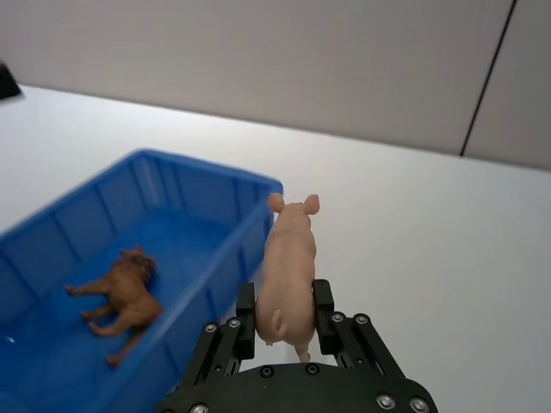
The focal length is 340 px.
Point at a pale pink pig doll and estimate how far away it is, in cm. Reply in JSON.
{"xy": [288, 262], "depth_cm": 16.8}
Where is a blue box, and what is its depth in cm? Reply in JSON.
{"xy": [52, 233], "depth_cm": 29.7}
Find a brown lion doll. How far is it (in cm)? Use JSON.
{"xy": [121, 297], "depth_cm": 26.8}
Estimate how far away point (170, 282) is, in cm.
31.4
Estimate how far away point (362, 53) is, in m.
0.463
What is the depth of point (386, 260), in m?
0.333
